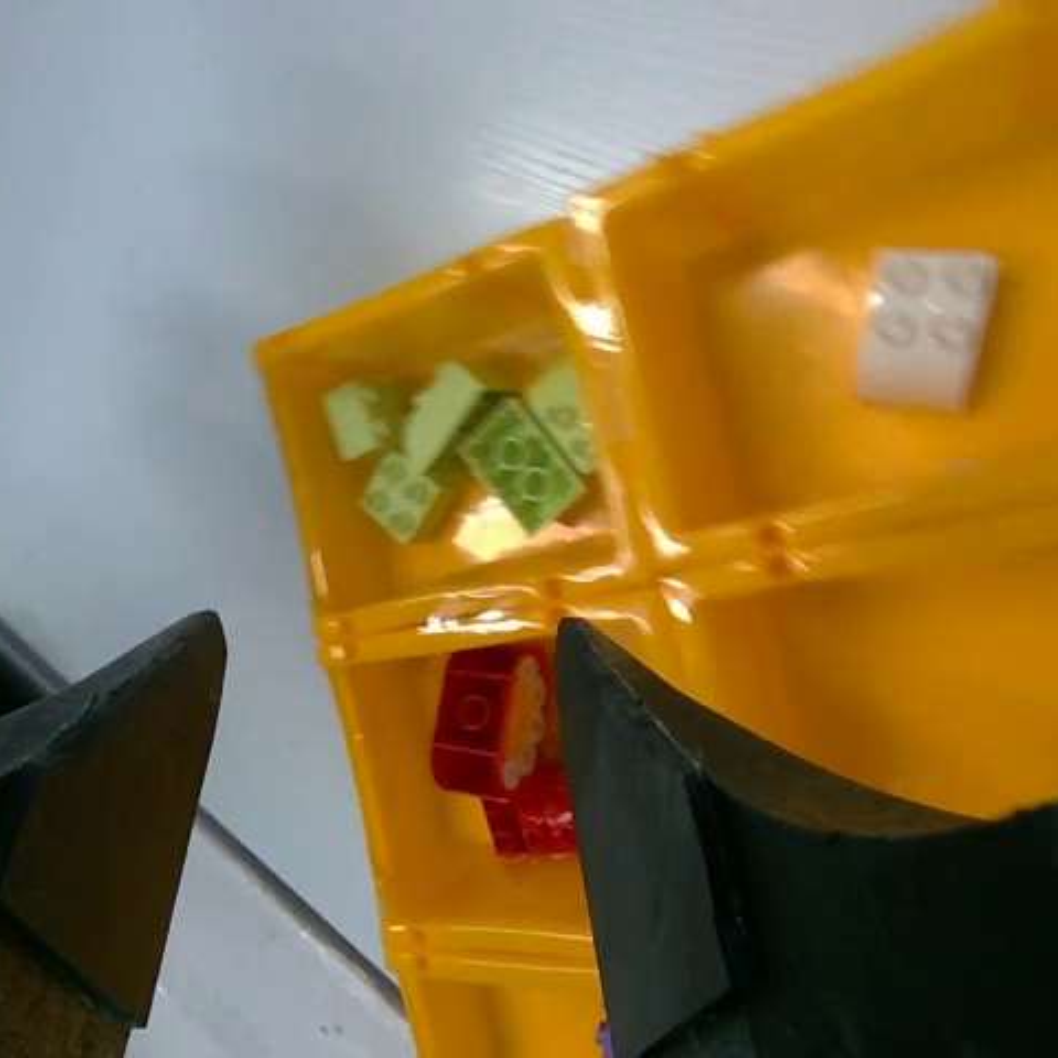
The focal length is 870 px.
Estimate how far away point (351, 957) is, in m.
0.451
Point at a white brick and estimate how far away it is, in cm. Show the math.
Position in the image: (929, 327)
Edge pixels: (918, 406), (934, 250)
Apparent size = sqrt((934 - 918)**2 + (406 - 250)**2) = 157 px
Actual size ~ 4.7 cm
Depth = focal length * actual size / apparent size = 870 * 4.7 / 157 = 26.0 cm
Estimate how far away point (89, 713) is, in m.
0.097
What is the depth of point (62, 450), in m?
0.548
